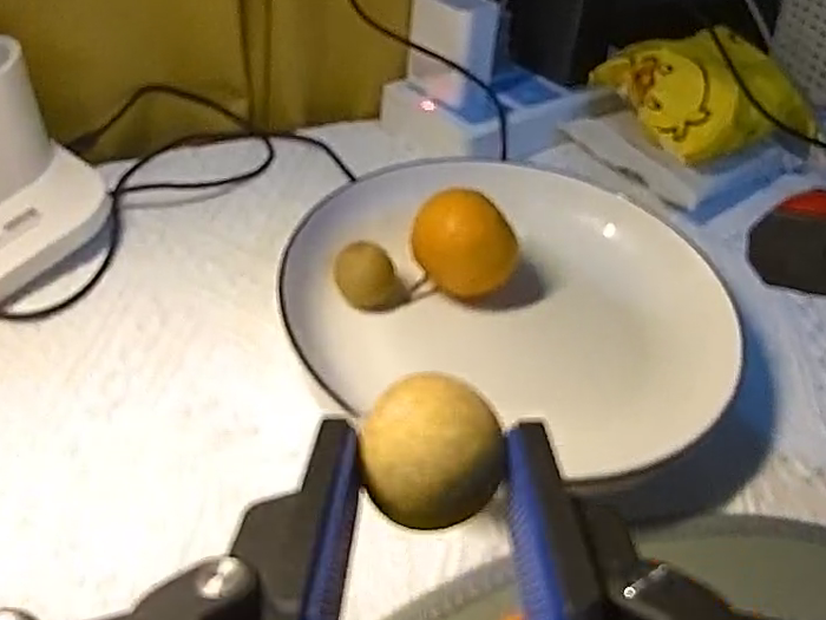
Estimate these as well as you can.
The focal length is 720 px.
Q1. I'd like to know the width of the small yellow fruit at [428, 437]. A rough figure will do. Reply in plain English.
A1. Close to 2 centimetres.

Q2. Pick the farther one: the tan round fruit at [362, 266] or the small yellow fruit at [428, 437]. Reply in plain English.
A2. Probably the tan round fruit.

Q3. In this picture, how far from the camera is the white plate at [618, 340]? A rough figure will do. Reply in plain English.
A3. Estimated at 28 centimetres.

